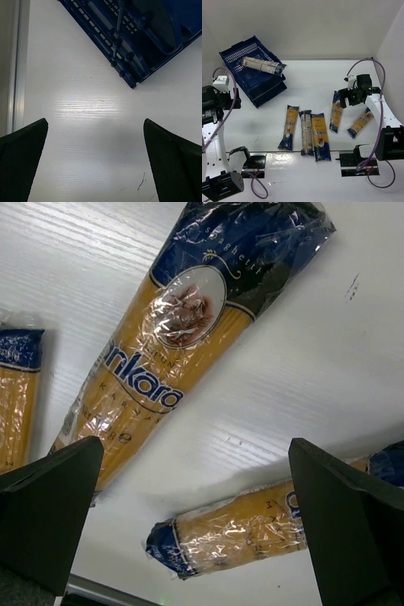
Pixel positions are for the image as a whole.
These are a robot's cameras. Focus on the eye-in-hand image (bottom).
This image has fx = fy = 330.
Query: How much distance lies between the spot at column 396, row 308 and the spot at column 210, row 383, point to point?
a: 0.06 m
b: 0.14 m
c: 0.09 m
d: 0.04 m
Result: b
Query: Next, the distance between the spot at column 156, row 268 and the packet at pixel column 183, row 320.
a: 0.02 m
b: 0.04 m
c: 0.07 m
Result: b
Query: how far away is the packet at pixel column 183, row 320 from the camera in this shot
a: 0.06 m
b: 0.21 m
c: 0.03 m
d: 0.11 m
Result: b
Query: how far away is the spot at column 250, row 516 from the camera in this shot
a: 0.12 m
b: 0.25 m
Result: b
